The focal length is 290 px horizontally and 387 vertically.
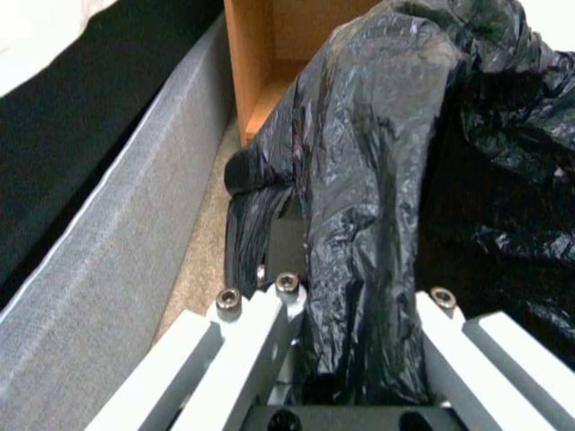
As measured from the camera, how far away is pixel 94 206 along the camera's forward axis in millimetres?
348

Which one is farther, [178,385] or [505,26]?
[505,26]

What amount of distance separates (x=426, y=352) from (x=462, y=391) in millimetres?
14

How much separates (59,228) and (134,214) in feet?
0.259

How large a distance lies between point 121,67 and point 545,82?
1.471 feet

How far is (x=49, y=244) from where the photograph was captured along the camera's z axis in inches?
12.28

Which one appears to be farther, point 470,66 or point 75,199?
point 75,199

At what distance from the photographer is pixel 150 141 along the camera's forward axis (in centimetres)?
42.7

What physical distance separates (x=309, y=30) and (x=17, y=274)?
2.374 feet

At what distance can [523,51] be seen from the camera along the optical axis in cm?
12.5

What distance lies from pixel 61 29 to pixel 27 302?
0.622ft

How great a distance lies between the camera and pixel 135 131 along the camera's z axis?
43.4 centimetres

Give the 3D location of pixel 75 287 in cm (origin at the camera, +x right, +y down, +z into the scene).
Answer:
(-21.5, 5.6, 29.7)

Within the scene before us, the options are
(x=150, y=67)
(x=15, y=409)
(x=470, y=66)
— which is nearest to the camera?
(x=470, y=66)

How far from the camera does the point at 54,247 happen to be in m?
0.309

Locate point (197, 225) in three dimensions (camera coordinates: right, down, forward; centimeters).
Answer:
(-17.3, 1.7, 57.1)

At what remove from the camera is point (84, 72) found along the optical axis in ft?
1.104

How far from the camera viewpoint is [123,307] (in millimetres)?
369

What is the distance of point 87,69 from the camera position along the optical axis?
340 millimetres

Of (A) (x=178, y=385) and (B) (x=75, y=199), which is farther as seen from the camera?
(B) (x=75, y=199)

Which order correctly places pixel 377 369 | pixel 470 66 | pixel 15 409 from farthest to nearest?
pixel 15 409 → pixel 470 66 → pixel 377 369

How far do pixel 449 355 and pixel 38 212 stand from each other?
374mm

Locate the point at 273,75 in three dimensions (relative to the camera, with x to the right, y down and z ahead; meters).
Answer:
(-0.034, -0.276, 0.775)
